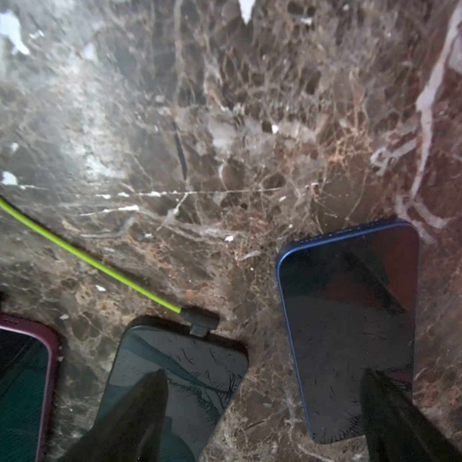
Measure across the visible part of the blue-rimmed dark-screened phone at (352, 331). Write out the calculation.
Real span ≈ 7.0 cm
Endpoints: (291, 344), (414, 320)
Span in the image = √((414 − 291)² + (344 − 320)²) = 125 px
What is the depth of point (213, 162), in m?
0.109
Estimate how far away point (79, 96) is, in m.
0.095
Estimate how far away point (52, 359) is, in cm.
13.7
